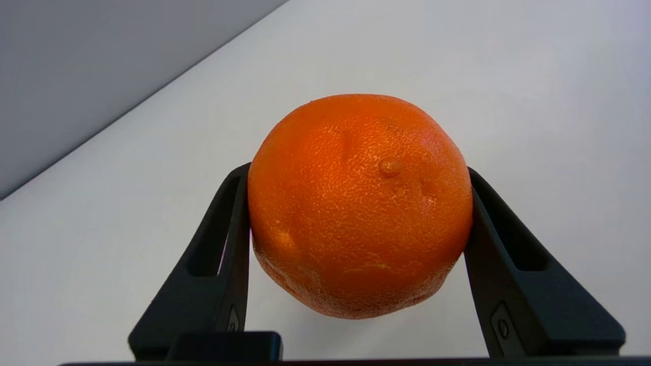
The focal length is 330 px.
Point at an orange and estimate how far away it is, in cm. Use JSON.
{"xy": [360, 191], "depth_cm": 8.1}
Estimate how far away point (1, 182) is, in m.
0.225
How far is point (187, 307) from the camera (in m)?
0.070
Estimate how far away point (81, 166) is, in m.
0.236
